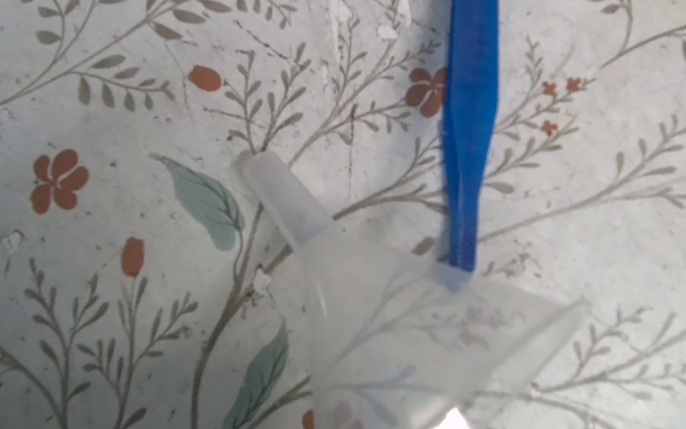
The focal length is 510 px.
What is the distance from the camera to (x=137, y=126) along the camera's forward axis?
0.138 meters

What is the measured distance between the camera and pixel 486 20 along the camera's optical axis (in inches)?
5.02

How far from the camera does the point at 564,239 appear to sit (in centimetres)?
13.4

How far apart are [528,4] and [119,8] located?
0.379ft

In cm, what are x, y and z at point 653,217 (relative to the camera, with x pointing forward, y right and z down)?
(13.4, 8.0, 0.0)

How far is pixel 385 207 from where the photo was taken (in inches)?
5.32

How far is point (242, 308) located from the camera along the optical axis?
0.438 ft

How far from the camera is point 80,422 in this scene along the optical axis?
132mm

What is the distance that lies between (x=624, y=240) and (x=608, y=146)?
0.076ft

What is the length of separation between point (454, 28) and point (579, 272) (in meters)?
0.067

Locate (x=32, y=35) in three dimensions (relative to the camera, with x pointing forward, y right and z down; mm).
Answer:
(141, -89, -48)

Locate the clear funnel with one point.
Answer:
(402, 337)

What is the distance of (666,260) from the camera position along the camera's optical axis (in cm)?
13.3

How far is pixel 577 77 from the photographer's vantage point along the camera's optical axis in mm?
137
